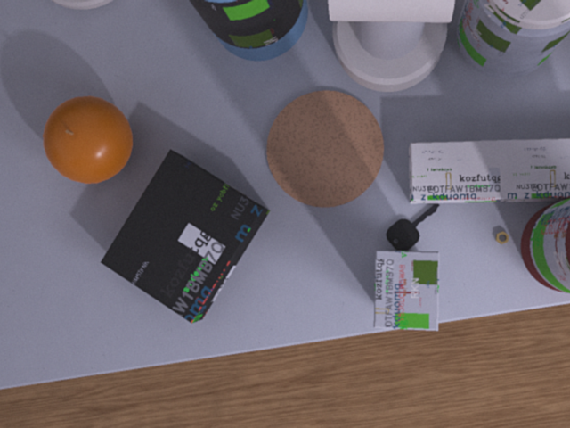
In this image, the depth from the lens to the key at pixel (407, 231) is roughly six hundred thirty-six millimetres.
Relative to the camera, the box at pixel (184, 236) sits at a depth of six hundred twenty-two millimetres.
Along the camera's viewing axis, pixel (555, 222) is five hundred eighteen millimetres out.
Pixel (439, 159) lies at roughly six hundred three millimetres from the camera.
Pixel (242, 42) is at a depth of six hundred six millimetres.
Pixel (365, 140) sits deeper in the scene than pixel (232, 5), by one hundred twenty-seven millimetres.
